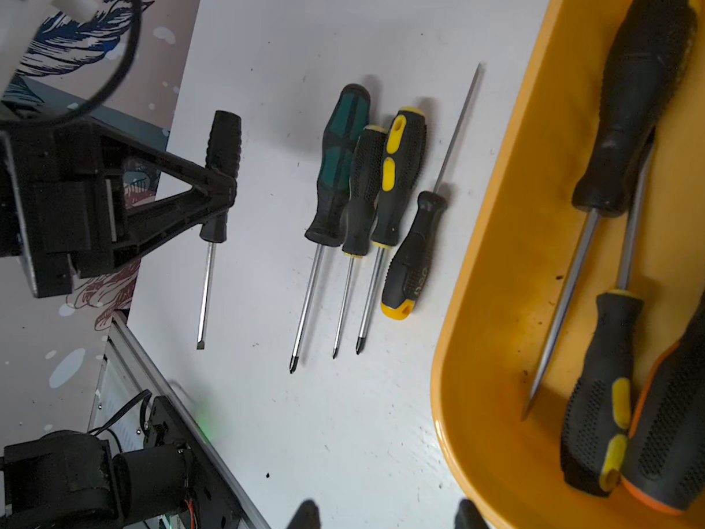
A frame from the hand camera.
Q1. Suppose the right side of the image were blacked out. Would the part of the storage box at 479,434 be hidden?
A1. yes

Q2. If a perception system reported the black screwdriver at 225,139's side relative to the gripper in the camera view without error, which side would it report, right or left?
A2. left

